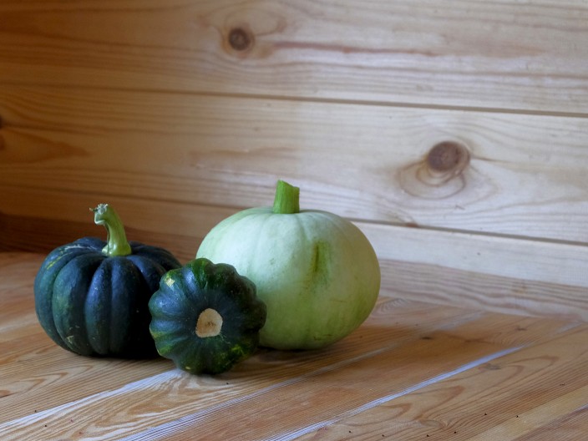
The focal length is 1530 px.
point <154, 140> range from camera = 1.9 m
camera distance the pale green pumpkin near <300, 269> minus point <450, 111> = -0.3 m
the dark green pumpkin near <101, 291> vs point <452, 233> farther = Point <452, 233>
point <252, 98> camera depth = 1.9 m
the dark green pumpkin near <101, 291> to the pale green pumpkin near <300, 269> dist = 0.2 m
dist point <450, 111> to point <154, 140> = 0.4 m
